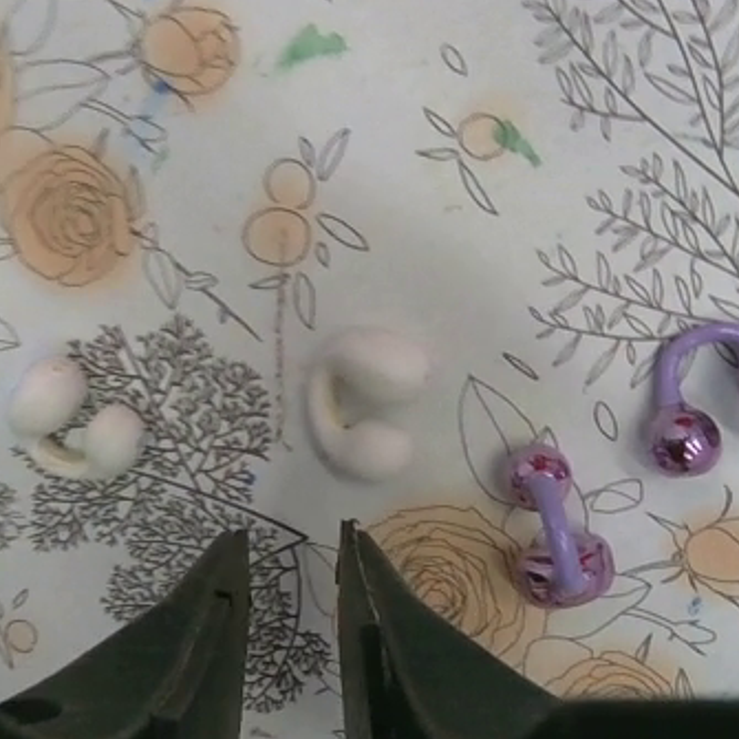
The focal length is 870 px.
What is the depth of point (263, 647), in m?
0.180
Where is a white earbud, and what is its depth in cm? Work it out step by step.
Location: (371, 369)
Edges: (350, 475), (378, 329)
Apparent size = √((378 - 350)² + (475 - 329)²) = 149 px
Real size ≈ 2.9 cm
Depth = focal length × real size / apparent size = 870 × 2.9 / 149 = 16.9 cm
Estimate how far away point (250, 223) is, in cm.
16.7
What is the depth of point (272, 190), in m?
0.166
